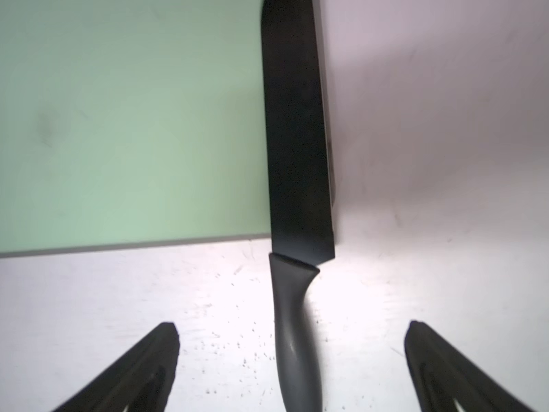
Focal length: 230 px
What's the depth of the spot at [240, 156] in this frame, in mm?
171 mm

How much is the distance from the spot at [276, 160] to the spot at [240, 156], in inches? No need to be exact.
1 in

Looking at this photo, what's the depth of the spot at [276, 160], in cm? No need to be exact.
16 cm

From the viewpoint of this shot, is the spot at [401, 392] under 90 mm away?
no

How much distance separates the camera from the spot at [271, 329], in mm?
177 mm

